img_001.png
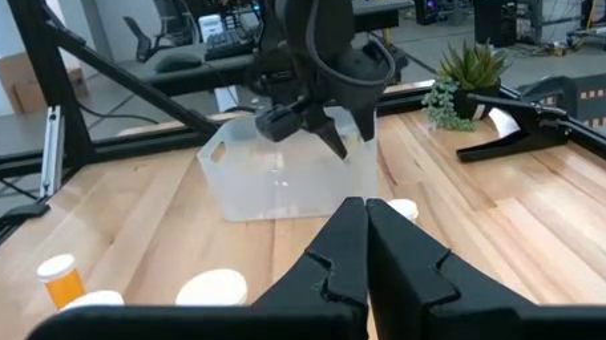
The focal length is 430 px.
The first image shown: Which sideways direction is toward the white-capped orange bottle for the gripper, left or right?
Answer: left
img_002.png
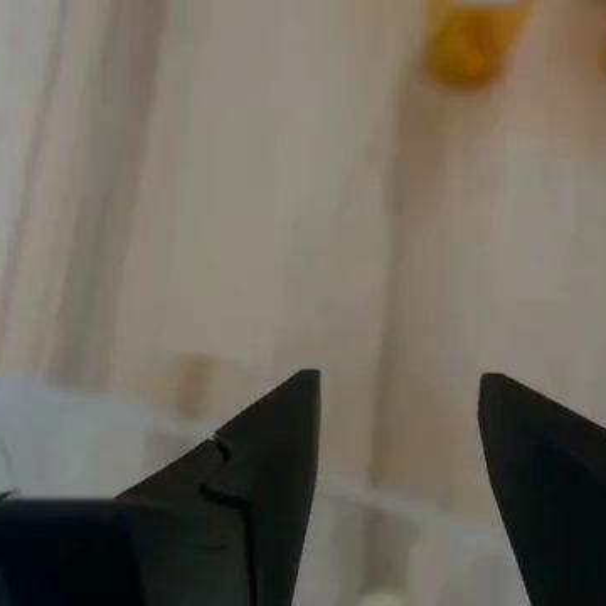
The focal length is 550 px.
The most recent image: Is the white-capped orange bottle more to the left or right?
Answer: right
